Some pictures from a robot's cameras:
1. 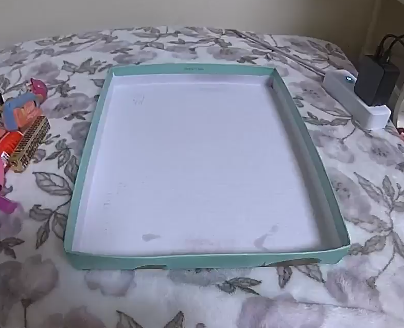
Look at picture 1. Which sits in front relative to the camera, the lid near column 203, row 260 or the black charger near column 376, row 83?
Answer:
the lid
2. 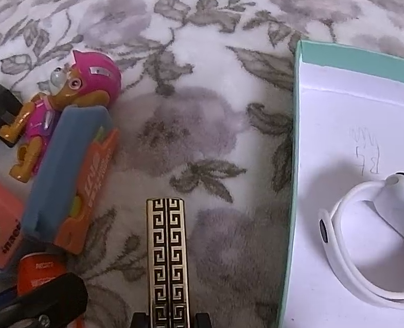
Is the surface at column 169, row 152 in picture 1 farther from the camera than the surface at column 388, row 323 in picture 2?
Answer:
yep
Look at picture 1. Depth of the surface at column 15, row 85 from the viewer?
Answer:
45.4 cm
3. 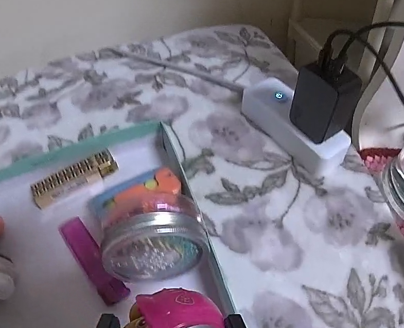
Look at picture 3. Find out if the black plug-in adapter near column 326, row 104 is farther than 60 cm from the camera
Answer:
nope
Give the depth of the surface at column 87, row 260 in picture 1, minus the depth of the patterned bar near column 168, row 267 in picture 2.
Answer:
10.8 cm
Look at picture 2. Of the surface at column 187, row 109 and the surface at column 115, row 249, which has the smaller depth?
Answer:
the surface at column 115, row 249
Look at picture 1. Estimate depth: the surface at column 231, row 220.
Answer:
27.6 cm
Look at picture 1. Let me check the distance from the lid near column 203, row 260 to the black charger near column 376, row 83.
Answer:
33.1 cm
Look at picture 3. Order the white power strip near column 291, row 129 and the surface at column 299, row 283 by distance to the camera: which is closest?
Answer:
the surface at column 299, row 283
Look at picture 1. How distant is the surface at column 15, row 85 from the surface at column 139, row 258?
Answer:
40.6 cm
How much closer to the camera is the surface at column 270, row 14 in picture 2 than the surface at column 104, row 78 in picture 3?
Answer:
17.7 cm
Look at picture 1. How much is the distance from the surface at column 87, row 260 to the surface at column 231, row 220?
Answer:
12.7 cm
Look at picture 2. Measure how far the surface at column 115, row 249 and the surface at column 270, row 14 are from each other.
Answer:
18.9 cm
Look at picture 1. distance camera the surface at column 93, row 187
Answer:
29.5 cm
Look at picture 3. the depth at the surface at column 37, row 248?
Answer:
23.0 cm
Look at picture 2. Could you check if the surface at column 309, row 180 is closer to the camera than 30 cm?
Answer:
yep
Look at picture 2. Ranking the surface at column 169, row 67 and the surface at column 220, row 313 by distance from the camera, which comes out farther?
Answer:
the surface at column 169, row 67
